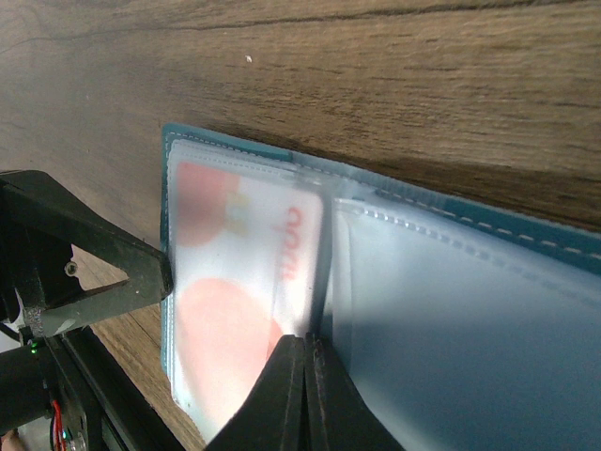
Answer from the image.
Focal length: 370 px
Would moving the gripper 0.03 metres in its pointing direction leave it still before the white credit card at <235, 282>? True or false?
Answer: false
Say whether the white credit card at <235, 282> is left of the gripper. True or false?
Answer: true
